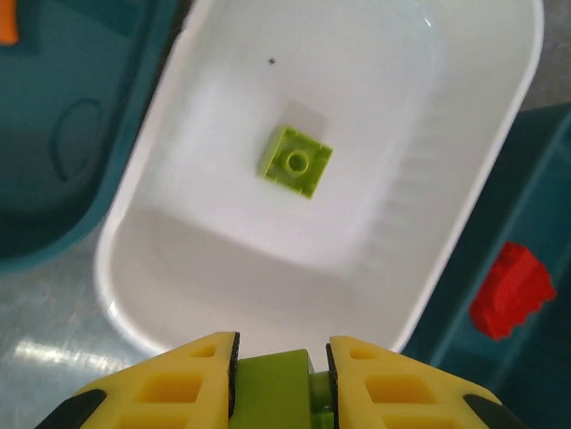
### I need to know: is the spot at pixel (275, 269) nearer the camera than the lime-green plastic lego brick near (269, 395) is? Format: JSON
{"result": false}

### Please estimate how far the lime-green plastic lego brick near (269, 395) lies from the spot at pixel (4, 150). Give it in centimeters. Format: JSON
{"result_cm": 18.3}

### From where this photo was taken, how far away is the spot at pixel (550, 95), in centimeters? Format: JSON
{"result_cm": 28.6}

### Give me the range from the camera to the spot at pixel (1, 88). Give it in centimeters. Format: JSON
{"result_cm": 17.5}

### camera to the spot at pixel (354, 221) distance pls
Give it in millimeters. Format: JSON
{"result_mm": 248}

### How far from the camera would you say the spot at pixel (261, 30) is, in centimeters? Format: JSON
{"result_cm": 20.7}

